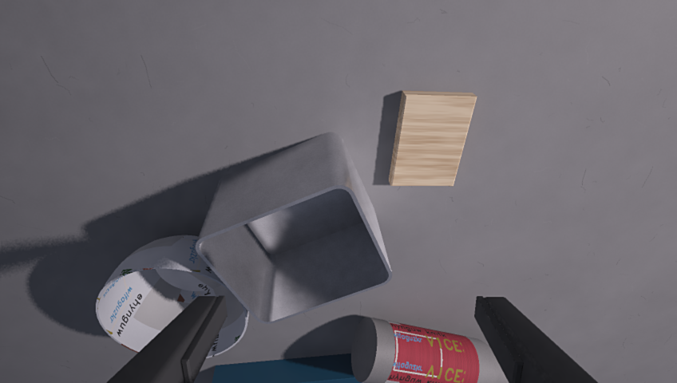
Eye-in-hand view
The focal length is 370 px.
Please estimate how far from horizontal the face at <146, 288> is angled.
approx. 57 deg
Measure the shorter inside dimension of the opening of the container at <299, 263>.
approx. 6.7 centimeters
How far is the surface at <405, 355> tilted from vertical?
approx. 36 deg
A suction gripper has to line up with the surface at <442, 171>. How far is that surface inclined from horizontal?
approx. 0 deg
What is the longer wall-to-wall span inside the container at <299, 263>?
approx. 7.8 centimeters
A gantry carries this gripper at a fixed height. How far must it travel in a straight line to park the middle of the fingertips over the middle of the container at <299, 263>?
approx. 4.4 centimeters
